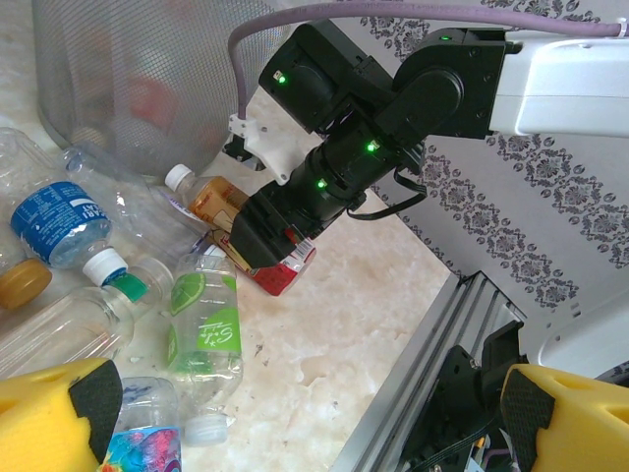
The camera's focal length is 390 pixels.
[request] If the camera had to face the green-labelled bottle near (200,330) squarely, which way would it rotate, right or left?
[reply] left
[request] Does a band rising from the image's bottom edge touch the white-capped bottle near (212,197) before it touches the green-labelled bottle near (200,330)?
[reply] no
[request] If you spun the picture half a turn, which of the green-labelled bottle near (200,330) or the white-capped bottle near (212,197) would sit higher in the frame?
[reply] the green-labelled bottle
